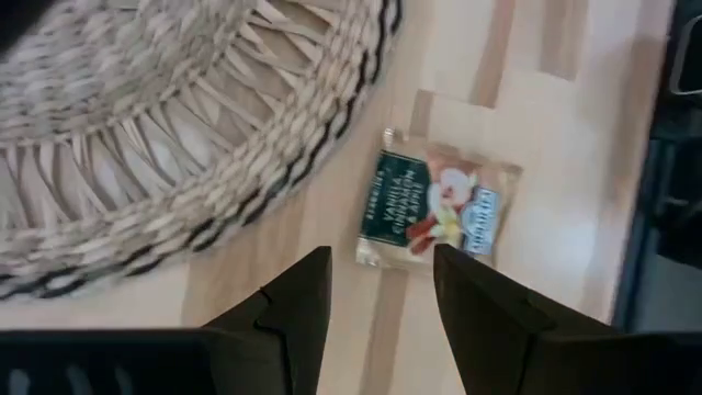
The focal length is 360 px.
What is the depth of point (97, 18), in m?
0.146
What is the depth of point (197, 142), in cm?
15.6
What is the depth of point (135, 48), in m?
0.150
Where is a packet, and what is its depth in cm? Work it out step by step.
Position in the image: (440, 199)
Edge pixels: (422, 267), (454, 148)
Size in the image = √((454 - 422)² + (267 - 148)²) = 123 px
Actual size ≈ 6.4 cm
Distance from the camera = focal length · actual size / size in the image = 360 · 6.4 / 123 = 18.7 cm
